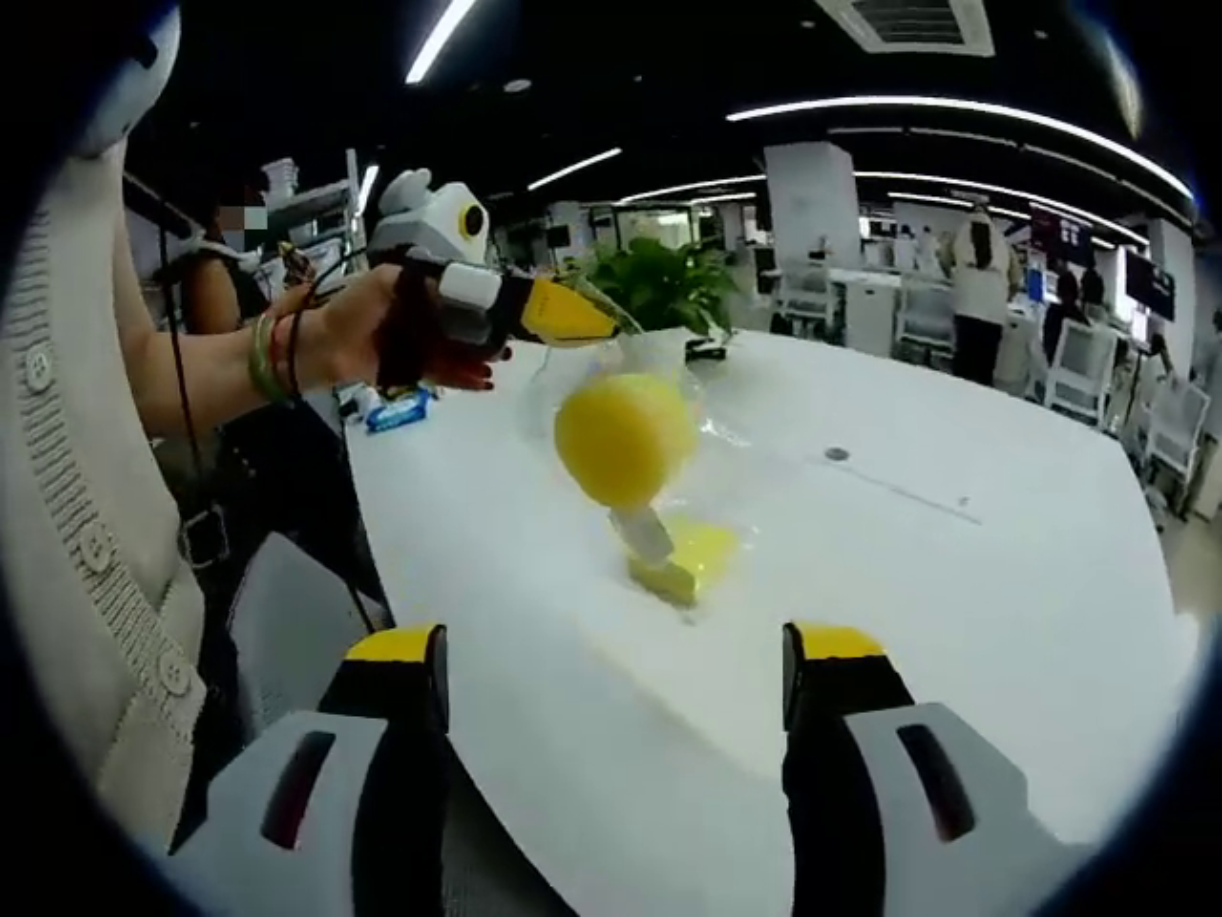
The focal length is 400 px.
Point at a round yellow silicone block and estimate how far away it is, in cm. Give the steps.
Location: (625, 428)
Opposite edges: (577, 481), (673, 385)
Apparent span = √((673 - 577)² + (481 - 385)²) = 136 px
True span ≈ 7.9 cm
Distance from the camera = focal length × true span / apparent span = 400 × 7.9 / 136 = 23.2 cm
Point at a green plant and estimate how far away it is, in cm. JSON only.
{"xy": [673, 287], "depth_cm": 75.0}
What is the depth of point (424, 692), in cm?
7.0
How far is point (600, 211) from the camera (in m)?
5.53
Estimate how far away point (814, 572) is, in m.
0.37
